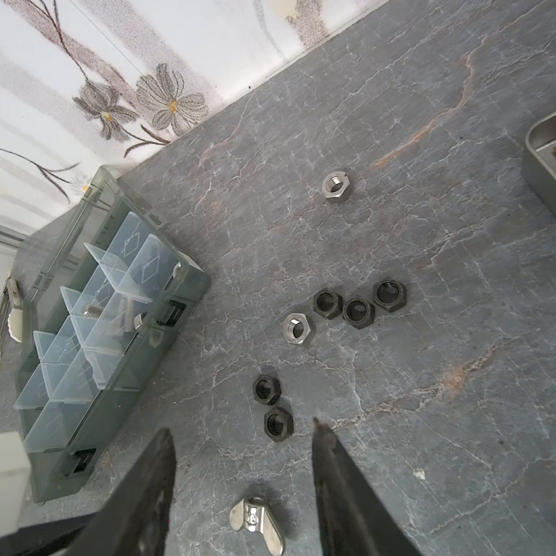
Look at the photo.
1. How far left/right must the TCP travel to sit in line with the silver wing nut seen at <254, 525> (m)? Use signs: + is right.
0.011
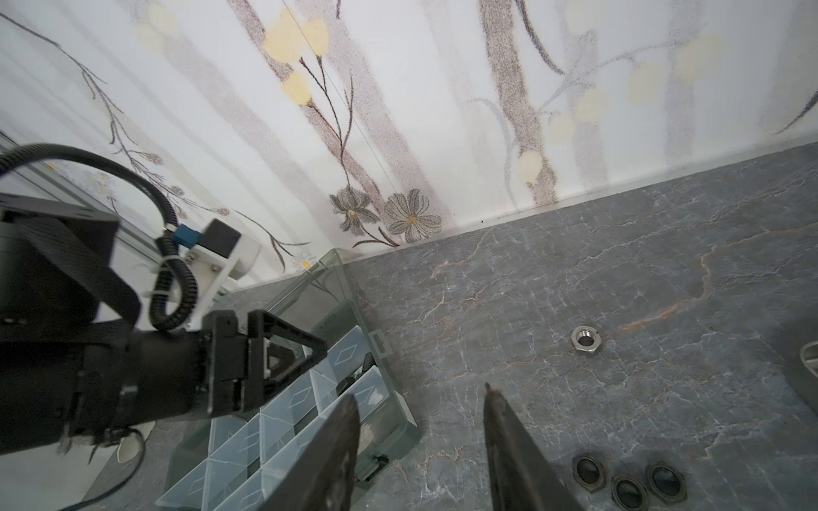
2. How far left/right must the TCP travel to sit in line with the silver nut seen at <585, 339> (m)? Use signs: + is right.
0.163
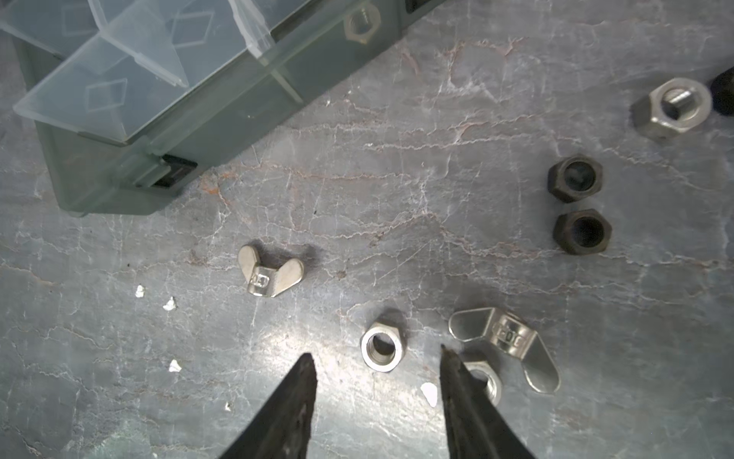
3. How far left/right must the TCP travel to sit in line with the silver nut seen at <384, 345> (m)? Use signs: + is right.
0.006
